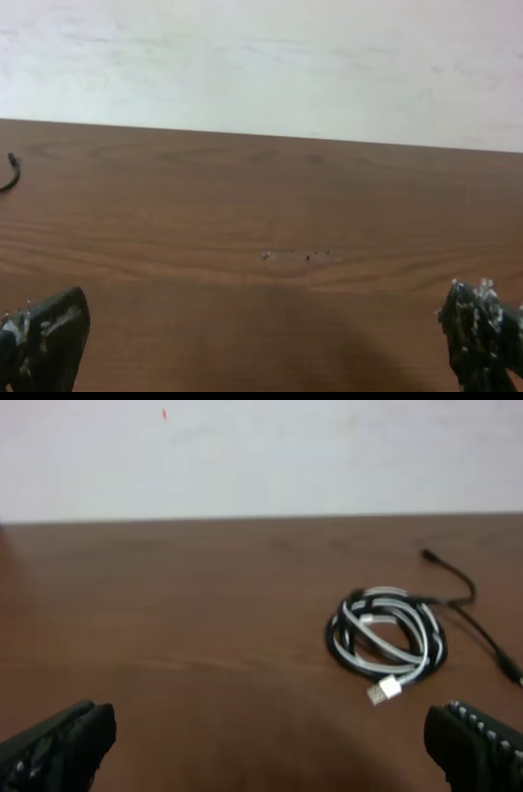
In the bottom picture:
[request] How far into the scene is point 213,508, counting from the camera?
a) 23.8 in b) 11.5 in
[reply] a) 23.8 in
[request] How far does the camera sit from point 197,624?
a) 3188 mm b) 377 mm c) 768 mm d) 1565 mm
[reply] b) 377 mm
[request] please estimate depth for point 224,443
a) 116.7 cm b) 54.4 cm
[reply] b) 54.4 cm
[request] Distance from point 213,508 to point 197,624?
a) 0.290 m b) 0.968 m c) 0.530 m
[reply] a) 0.290 m
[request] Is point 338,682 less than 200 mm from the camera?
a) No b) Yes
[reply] a) No
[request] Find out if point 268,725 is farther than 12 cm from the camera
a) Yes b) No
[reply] a) Yes
